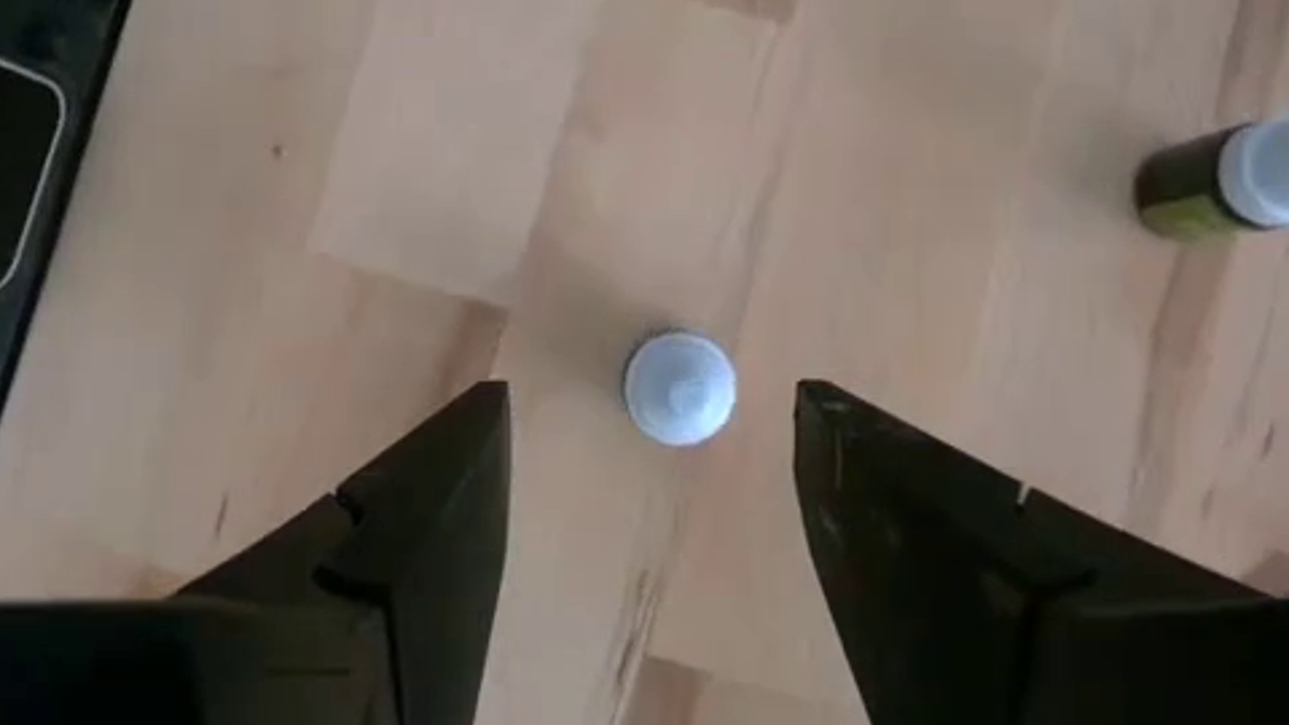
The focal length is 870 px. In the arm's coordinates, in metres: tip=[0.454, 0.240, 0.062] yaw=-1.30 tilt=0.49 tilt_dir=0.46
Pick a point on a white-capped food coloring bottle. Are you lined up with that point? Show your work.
White-capped food coloring bottle: at (678, 385)
Spot straight below the gripper: (661, 407)
Gap right in the picture ≈ 0.003 m
Gap up in the picture ≈ 0.003 m
Picture right, in the arm's axes = (cos(yaw), sin(yaw)) = (cos(-1.30), sin(-1.30)) = (0.267, -0.964)
Picture up, in the arm's axes = (-sin(yaw), cos(yaw)) = (0.964, 0.267)
Move = gap right × picture right + gap up × picture up = 0.003 × (0.267, -0.964) + 0.003 × (0.964, 0.267) = (0.004, -0.002) m
Goal = tip + move = (0.454, 0.240) + (0.004, -0.002) = (0.458, 0.238) m
Length of the move = √(0.004² + (-0.002)²) = 0.004 m
Lined up (within 0.02 m)? 0.004 < 0.02, so yes
